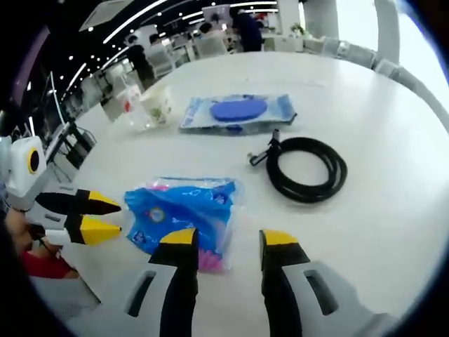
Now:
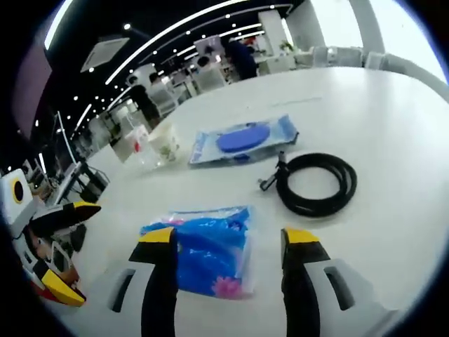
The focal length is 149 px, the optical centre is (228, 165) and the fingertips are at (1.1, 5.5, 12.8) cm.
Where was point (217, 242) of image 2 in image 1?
[201, 213]
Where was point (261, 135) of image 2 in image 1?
[257, 109]
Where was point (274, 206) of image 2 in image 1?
[262, 183]
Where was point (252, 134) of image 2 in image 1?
[248, 107]
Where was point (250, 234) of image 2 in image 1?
[235, 210]
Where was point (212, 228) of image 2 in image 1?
[196, 198]
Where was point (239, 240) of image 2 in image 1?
[223, 214]
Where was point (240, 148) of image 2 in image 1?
[234, 119]
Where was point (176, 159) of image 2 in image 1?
[166, 122]
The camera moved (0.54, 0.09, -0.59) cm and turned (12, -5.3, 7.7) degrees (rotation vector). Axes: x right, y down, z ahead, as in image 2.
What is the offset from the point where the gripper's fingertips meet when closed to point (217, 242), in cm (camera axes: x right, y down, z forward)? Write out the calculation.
In image 1: (201, 213)
Lens distortion: too large to triangulate
Depth by eye ≈ 13.4 cm
Right of the camera ≈ -1.0 cm
Down from the camera ≈ 7.7 cm
Offset = (right, down, depth) - fingertips = (-1.0, 7.7, 13.4) - (1.1, 5.5, 12.8) = (-2.1, 2.2, 0.6) cm
Would the fingertips close on that exact spot? no
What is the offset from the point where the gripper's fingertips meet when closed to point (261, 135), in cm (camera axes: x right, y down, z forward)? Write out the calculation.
In image 1: (257, 109)
Lens distortion: small
With the camera's turn undone = (257, 109) rotated by (-12, 5.3, -7.7) degrees = (264, 138)
Parallax in x = 264 - 261 = 3 px, too small to triangulate
Depth by eye ≈ 27.0 cm
Right of the camera ≈ 6.2 cm
Down from the camera ≈ -5.6 cm
Offset = (right, down, depth) - fingertips = (6.2, -5.6, 27.0) - (1.1, 5.5, 12.8) = (5.1, -11.1, 14.2) cm
Would the fingertips close on that exact spot? no
